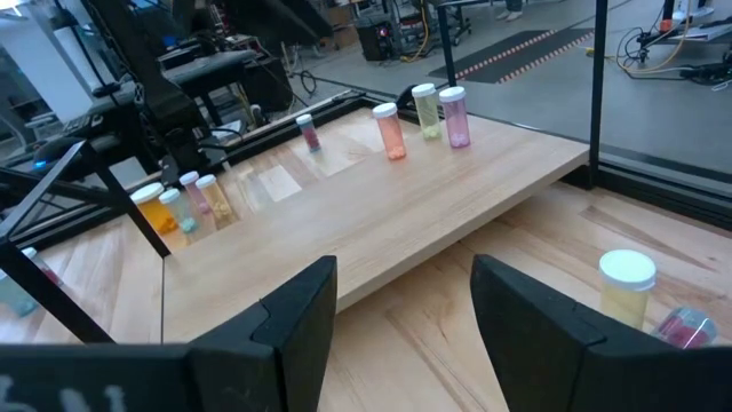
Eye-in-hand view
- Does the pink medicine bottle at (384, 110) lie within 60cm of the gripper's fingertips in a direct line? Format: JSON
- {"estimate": true}
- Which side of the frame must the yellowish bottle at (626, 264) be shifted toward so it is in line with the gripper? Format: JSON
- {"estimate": "left"}
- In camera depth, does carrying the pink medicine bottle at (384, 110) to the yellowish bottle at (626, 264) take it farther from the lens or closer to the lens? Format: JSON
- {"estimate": "closer"}
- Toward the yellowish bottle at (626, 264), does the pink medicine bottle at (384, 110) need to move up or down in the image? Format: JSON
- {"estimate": "down"}
